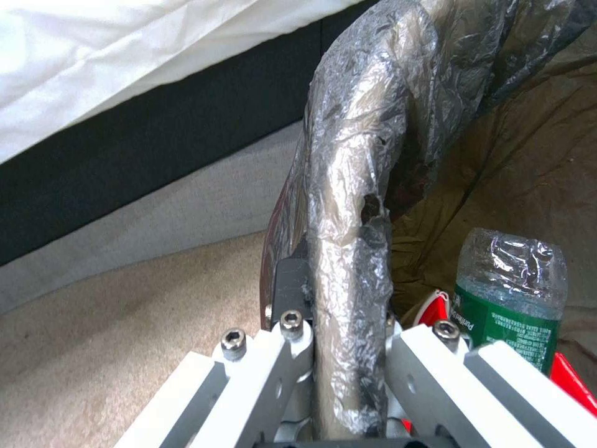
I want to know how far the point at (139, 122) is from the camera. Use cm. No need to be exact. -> 44cm.
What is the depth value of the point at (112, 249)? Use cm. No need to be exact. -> 64cm.
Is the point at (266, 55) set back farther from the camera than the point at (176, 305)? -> No.
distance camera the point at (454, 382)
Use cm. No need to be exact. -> 7cm.
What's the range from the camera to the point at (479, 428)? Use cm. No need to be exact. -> 6cm.
